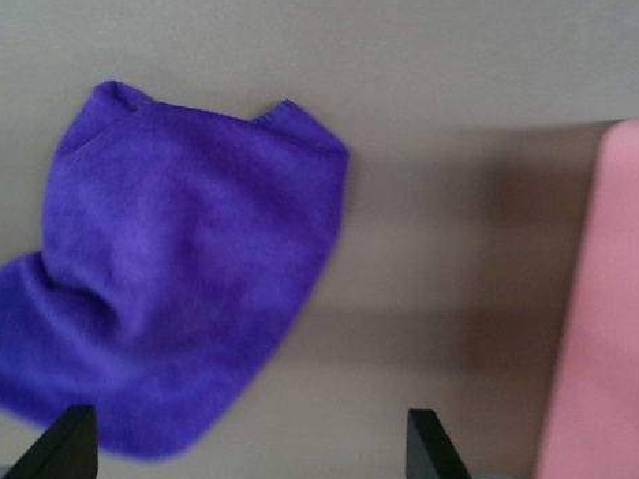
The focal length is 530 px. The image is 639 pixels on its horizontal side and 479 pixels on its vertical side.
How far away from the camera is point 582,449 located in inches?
10.90

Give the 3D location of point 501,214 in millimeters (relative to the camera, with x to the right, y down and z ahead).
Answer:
(94, -13, 279)

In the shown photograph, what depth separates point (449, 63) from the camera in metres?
0.255

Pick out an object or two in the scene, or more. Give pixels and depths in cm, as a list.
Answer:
- cloth (167, 292): 25.3 cm
- table (247, 464): 31.6 cm

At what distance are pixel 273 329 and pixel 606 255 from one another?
170 mm

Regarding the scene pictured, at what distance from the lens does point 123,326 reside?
25.6cm

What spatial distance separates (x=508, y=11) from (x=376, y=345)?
0.599 feet

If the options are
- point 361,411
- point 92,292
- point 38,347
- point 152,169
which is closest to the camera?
point 152,169

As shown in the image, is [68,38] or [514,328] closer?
[68,38]

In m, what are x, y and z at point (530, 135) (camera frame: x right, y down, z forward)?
(0.105, -0.052, 0.267)

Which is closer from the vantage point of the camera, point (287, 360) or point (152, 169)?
point (152, 169)

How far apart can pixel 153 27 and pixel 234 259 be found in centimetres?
11.8

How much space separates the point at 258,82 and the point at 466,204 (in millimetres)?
122

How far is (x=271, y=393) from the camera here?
0.996 feet

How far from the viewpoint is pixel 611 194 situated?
0.849 ft

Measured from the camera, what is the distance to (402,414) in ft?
1.022

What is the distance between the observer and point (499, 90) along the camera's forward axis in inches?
10.23

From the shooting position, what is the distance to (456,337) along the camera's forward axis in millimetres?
299
